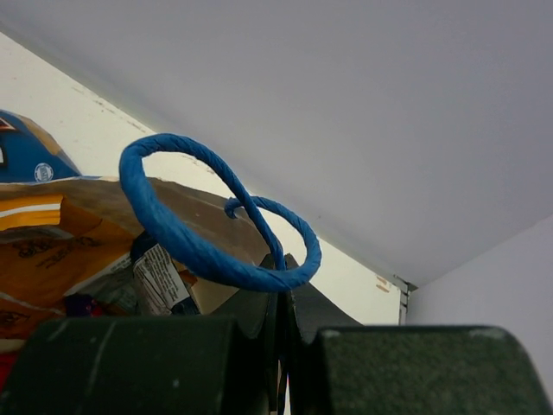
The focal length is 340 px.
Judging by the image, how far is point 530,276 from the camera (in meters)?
0.52

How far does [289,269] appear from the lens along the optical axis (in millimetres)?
121

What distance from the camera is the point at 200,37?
0.53m

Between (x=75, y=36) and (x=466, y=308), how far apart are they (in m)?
0.84

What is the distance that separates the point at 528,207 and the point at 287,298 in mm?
601

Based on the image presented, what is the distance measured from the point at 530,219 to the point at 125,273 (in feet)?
2.00

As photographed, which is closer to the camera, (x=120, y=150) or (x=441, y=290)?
(x=120, y=150)

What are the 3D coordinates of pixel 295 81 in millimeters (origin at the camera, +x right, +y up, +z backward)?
(18, 204, -528)

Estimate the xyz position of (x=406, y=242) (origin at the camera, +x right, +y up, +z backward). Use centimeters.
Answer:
(24.3, -5.8, -67.1)

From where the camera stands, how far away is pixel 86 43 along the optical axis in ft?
1.95

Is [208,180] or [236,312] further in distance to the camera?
[208,180]

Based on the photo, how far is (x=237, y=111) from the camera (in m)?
0.59

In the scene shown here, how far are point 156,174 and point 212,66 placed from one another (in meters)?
0.20

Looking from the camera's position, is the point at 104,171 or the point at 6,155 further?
the point at 104,171

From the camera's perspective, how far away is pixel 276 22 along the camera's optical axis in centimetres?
48.0

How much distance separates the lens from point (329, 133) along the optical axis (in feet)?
1.86

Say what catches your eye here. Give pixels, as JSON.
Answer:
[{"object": "dark blue cord handle", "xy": [216, 238]}]

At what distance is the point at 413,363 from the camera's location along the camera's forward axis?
0.03 m
